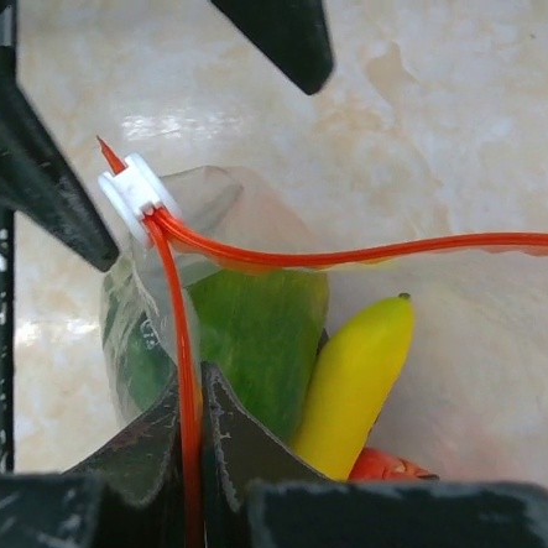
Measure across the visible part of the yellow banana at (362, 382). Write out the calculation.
Physical span ~ 3.2 cm
Edges: (317, 360), (387, 395)
Apparent span = sqrt((387 - 317)**2 + (395 - 360)**2) = 78 px
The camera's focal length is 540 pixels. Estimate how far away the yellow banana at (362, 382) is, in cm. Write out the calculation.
Distance = focal length * physical span / apparent span = 540 * 3.2 / 78 = 22.2 cm
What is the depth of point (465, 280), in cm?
33.0
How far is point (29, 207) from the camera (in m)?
0.132
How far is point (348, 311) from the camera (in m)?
0.330
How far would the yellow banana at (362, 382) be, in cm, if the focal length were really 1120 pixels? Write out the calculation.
Distance = focal length * physical span / apparent span = 1120 * 3.2 / 78 = 45.9 cm
